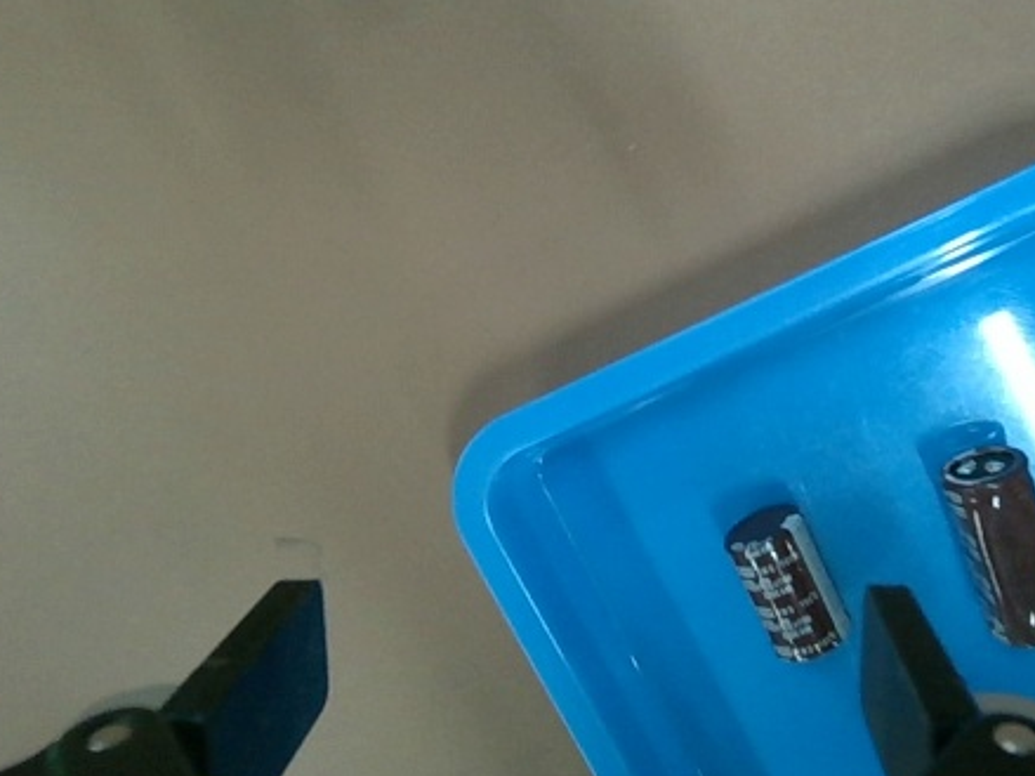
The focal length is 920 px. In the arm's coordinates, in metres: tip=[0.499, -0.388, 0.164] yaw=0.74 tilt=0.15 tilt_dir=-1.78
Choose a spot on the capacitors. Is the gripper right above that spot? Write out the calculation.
Capacitors: pixel (786, 586)
Where the gripper would land: (678, 381)
Gap right in the image ≈ 0.039 m
Gap up in the image ≈ -0.063 m
Image right, in the arm's axes = (cos(yaw), sin(yaw)) = (cos(0.74), sin(0.74)) = (0.738, 0.674)
Image up, in the arm's axes = (-sin(yaw), cos(yaw)) = (-0.674, 0.738)
Move = gap right × image right + gap up × image up = 0.039 × (0.738, 0.674) + (-0.063) × (-0.674, 0.738) = (0.071, -0.020) m
Goal = tip + move = (0.499, -0.388) + (0.071, -0.020) = (0.570, -0.408) m
Length of the move = √(0.071² + (-0.020)²) = 0.074 m
Lined up (within 0.02 m)? 0.074 ≥ 0.02, so no
